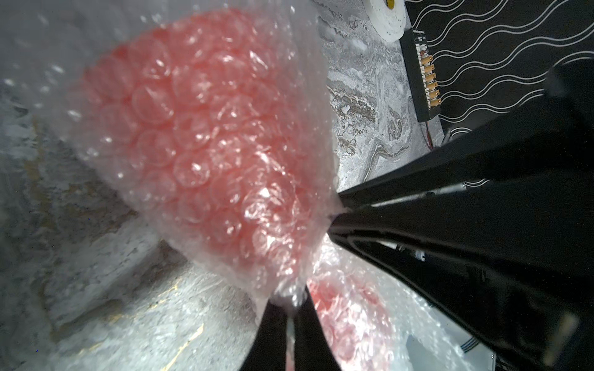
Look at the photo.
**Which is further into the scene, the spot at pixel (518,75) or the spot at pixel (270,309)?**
The spot at pixel (518,75).

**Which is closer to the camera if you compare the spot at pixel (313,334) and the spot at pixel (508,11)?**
The spot at pixel (313,334).

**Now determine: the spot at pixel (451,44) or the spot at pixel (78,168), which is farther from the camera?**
The spot at pixel (451,44).

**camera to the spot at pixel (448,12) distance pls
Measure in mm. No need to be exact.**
383 mm.

